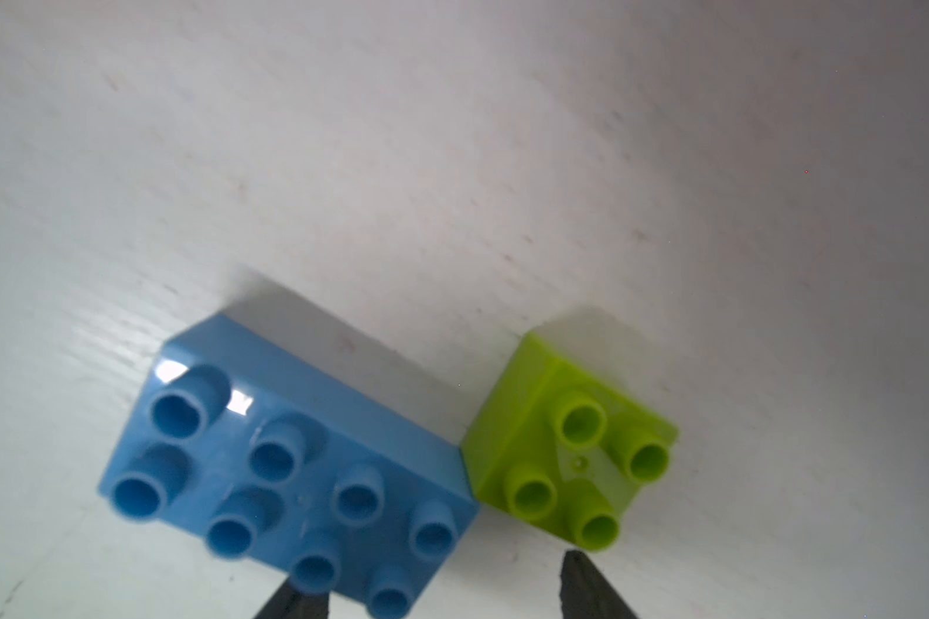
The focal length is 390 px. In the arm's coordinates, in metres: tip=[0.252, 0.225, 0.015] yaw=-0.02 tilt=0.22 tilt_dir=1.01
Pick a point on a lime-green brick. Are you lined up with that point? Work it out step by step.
Lime-green brick: at (563, 447)
Where the gripper would land: (433, 542)
Offset right in the picture ~ 0.024 m
Offset up in the picture ~ 0.034 m
Picture right, in the arm's axes = (cos(yaw), sin(yaw)) = (cos(-0.02), sin(-0.02)) = (1.000, -0.020)
Picture up, in the arm's axes = (-sin(yaw), cos(yaw)) = (0.020, 1.000)
Move = offset right * picture right + offset up * picture up = 0.024 * (1.000, -0.020) + 0.034 * (0.020, 1.000) = (0.025, 0.034) m
Target = tip + move = (0.252, 0.225) + (0.025, 0.034) = (0.277, 0.259) m
Length of the move = sqrt(0.025**2 + 0.034**2) = 0.042 m
Lined up (within 0.02 m)? 0.042 >= 0.02, so no
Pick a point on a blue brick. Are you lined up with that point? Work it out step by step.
Blue brick: at (258, 455)
Where the gripper would land: (433, 542)
Offset right in the picture ~ -0.034 m
Offset up in the picture ~ 0.039 m
Picture right, in the arm's axes = (cos(yaw), sin(yaw)) = (cos(-0.02), sin(-0.02)) = (1.000, -0.020)
Picture up, in the arm's axes = (-sin(yaw), cos(yaw)) = (0.020, 1.000)
Move = offset right * picture right + offset up * picture up = -0.034 * (1.000, -0.020) + 0.039 * (0.020, 1.000) = (-0.033, 0.040) m
Target = tip + move = (0.252, 0.225) + (-0.033, 0.040) = (0.219, 0.265) m
Length of the move = sqrt((-0.033)**2 + 0.040**2) = 0.052 m
Lined up (within 0.02 m)? 0.052 >= 0.02, so no
